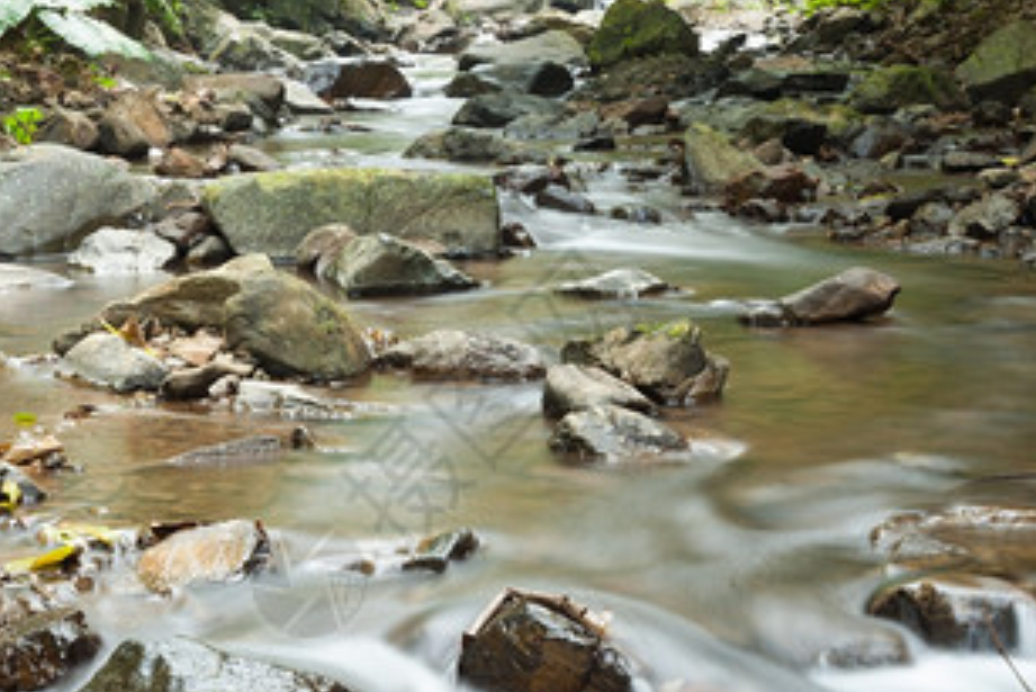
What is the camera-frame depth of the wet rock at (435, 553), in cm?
334.0
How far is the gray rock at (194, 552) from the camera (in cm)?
318.8
